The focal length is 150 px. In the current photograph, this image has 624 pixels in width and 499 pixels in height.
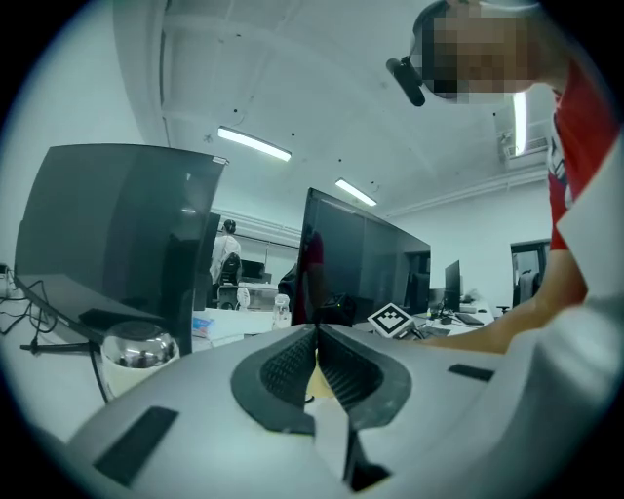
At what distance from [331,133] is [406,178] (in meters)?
2.031

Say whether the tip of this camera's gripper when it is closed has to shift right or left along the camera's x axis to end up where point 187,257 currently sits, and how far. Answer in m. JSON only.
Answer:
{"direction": "left", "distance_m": 0.196}

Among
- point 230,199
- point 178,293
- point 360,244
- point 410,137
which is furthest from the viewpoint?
point 230,199

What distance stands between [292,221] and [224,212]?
164.2 cm

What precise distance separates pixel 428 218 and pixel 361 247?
12.526ft

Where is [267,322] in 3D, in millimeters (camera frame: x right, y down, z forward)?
(-273, 435, 797)

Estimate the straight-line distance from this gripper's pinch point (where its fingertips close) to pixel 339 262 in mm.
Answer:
219

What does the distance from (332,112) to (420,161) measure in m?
1.982

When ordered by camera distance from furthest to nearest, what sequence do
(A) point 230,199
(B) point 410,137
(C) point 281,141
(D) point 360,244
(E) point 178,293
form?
(A) point 230,199 → (C) point 281,141 → (B) point 410,137 → (D) point 360,244 → (E) point 178,293

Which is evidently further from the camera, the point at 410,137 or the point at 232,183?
the point at 232,183

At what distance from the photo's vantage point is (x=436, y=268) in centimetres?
269.4

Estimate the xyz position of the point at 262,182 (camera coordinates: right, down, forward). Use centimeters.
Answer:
(-129.4, -168.1, 344.1)

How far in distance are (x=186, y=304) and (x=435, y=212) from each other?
421.9 cm

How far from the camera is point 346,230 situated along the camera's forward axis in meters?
0.337

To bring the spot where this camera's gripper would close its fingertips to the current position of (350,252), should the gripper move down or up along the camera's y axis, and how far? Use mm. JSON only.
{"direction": "up", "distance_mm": 44}

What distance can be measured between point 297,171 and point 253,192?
1180 millimetres

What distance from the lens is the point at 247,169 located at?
307.7cm

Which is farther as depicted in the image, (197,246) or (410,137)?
(410,137)

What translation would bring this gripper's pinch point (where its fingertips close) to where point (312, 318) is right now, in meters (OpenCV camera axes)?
(-0.011, 0.085, 0.167)

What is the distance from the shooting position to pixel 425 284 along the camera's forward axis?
1.802 feet

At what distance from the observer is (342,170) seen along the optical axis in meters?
3.086

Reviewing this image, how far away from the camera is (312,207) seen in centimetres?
29.5

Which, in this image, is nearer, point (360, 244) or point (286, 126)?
point (360, 244)

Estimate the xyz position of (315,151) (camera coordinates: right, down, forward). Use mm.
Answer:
(33, -1975, 2663)

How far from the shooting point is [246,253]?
3.461 m

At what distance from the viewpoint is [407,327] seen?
0.217 meters

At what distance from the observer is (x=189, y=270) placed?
181 mm
